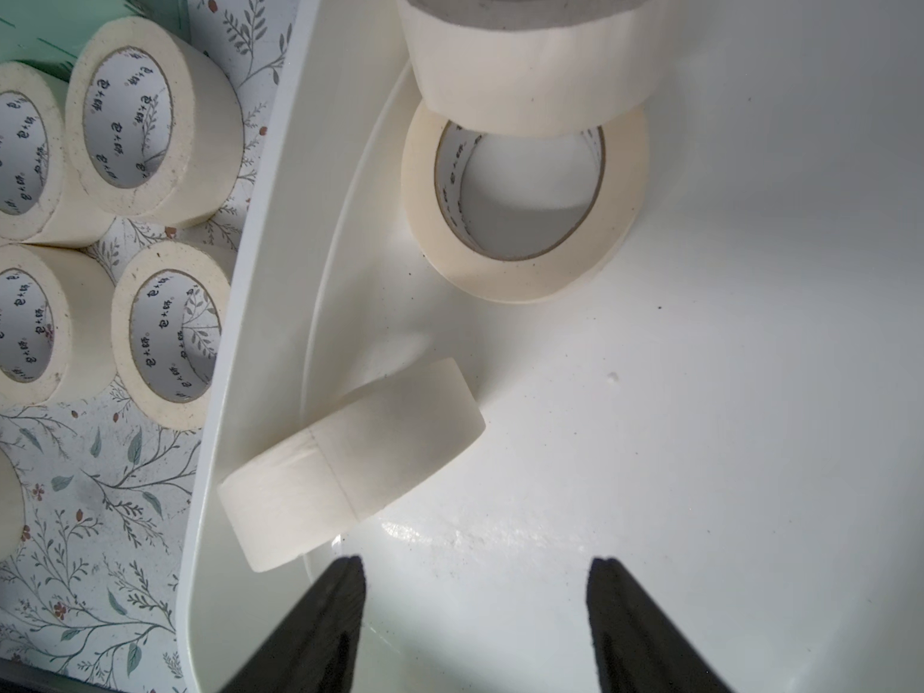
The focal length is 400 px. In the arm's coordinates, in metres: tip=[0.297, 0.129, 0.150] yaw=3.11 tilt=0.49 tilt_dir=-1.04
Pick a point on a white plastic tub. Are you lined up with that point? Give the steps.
White plastic tub: at (777, 418)
Spot straight below the gripper: (551, 434)
Gap right in the image ≈ 0.111 m
Gap up in the image ≈ 0.015 m
Image right, in the arm's axes = (cos(yaw), sin(yaw)) = (cos(3.11), sin(3.11)) = (-1.000, 0.032)
Image up, in the arm's axes = (-sin(yaw), cos(yaw)) = (-0.032, -1.000)
Move = gap right * image right + gap up * image up = 0.111 * (-1.000, 0.032) + 0.015 * (-0.032, -1.000) = (-0.111, -0.011) m
New position = tip + move = (0.297, 0.129) + (-0.111, -0.011) = (0.186, 0.118) m
Distance to move = sqrt((-0.111)^2 + (-0.011)^2) = 0.112 m
Lined up (within 0.02 m)? 0.112 >= 0.02, so no
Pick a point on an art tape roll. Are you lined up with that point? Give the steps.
Art tape roll: at (153, 102)
Spot straight below the gripper: (551, 434)
Gap right in the image ≈ -0.296 m
Gap up in the image ≈ 0.212 m
Image right, in the arm's axes = (cos(yaw), sin(yaw)) = (cos(3.11), sin(3.11)) = (-1.000, 0.032)
Image up, in the arm's axes = (-sin(yaw), cos(yaw)) = (-0.032, -1.000)
Move = gap right * image right + gap up * image up = -0.296 * (-1.000, 0.032) + 0.212 * (-0.032, -1.000) = (0.289, -0.221) m
New position = tip + move = (0.297, 0.129) + (0.289, -0.221) = (0.586, -0.092) m
Distance to move = sqrt(0.289^2 + (-0.221)^2) = 0.364 m
Lined up (within 0.02 m)? 0.364 >= 0.02, so no
